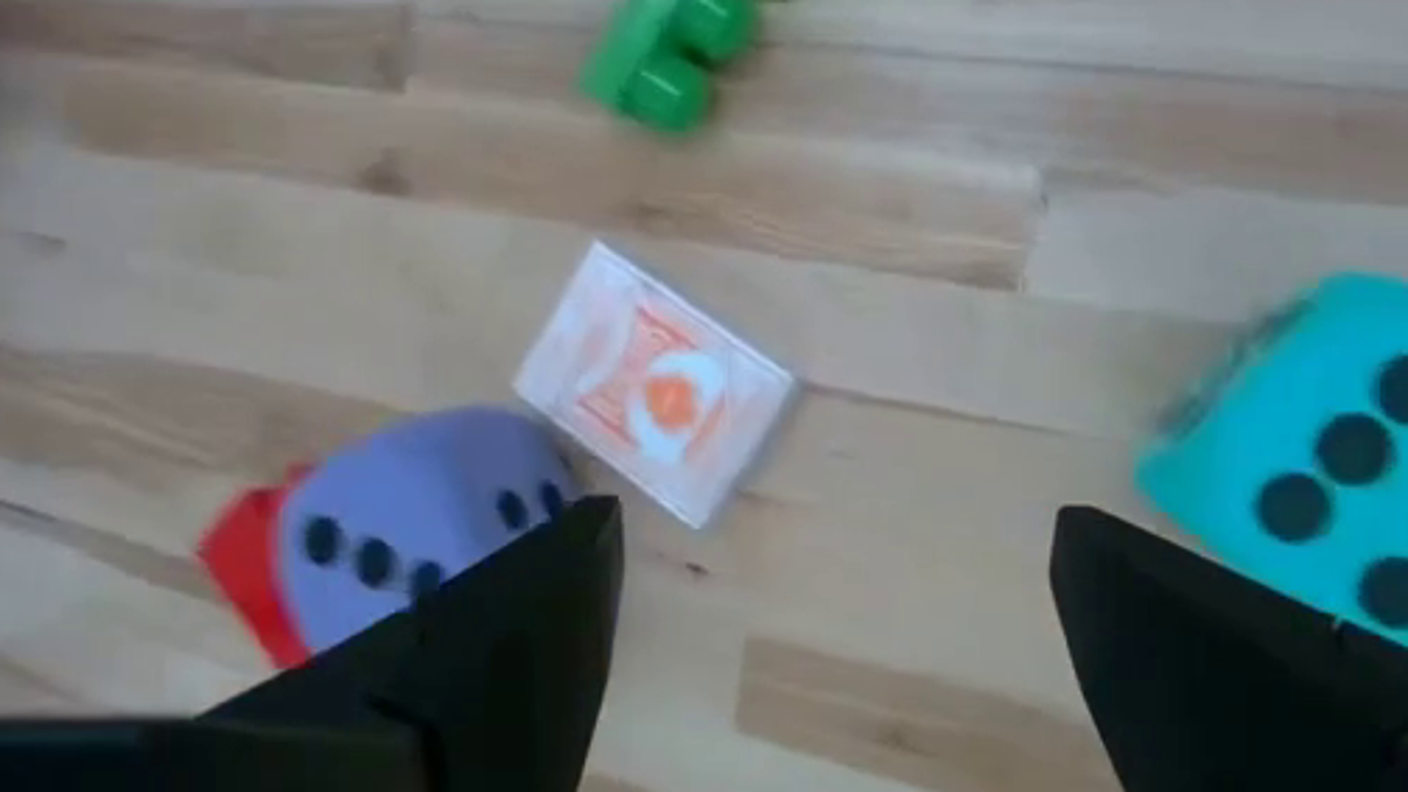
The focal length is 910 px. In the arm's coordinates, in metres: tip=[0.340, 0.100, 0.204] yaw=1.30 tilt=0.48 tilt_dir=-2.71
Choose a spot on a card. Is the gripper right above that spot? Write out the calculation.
Card: pixel (662, 401)
Going straight down, the gripper lands at: (984, 433)
Gap right in the picture ~ -0.111 m
Gap up in the picture ~ 0.011 m
Picture right, in the arm's axes = (cos(yaw), sin(yaw)) = (cos(1.30), sin(1.30)) = (0.267, 0.964)
Picture up, in the arm's axes = (-sin(yaw), cos(yaw)) = (-0.964, 0.267)
Move = gap right * picture right + gap up * picture up = -0.111 * (0.267, 0.964) + 0.011 * (-0.964, 0.267) = (-0.040, -0.104) m
New position = tip + move = (0.340, 0.100) + (-0.040, -0.104) = (0.300, -0.004) m
Length of the move = sqrt((-0.040)**2 + (-0.104)**2) = 0.111 m
Lined up (within 0.02 m)? 0.111 >= 0.02, so no
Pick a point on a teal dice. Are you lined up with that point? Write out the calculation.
Teal dice: pixel (1384, 505)
Going straight down, the gripper lands at: (984, 433)
Gap right in the picture ~ 0.096 m
Gap up in the picture ~ -0.011 m
Picture right, in the arm's axes = (cos(yaw), sin(yaw)) = (cos(1.30), sin(1.30)) = (0.267, 0.964)
Picture up, in the arm's axes = (-sin(yaw), cos(yaw)) = (-0.964, 0.267)
Move = gap right * picture right + gap up * picture up = 0.096 * (0.267, 0.964) + (-0.011) * (-0.964, 0.267) = (0.036, 0.090) m
New position = tip + move = (0.340, 0.100) + (0.036, 0.090) = (0.376, 0.190) m
Length of the move = sqrt(0.036**2 + 0.090**2) = 0.097 m
Lined up (within 0.02 m)? 0.097 >= 0.02, so no
